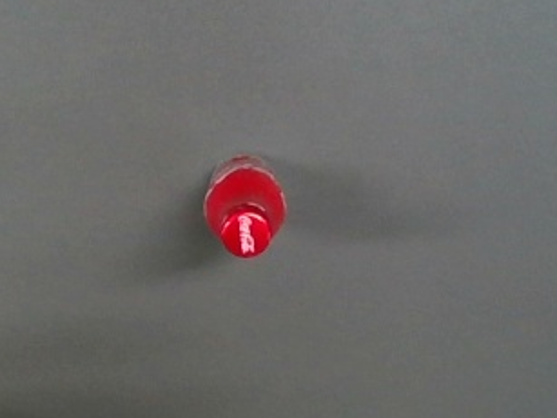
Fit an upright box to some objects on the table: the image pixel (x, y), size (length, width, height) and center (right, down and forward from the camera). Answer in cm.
1. red bottle: [245, 206]; [4.6, 4.6, 17.4]; [-2.4, -1.2, 47.9] cm

